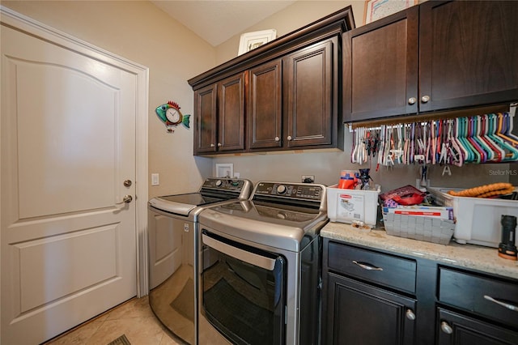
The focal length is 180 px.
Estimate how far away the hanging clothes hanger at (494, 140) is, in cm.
92.6
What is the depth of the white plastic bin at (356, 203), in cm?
110.8
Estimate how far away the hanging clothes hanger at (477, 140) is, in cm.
95.8
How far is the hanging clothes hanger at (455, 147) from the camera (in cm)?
99.0
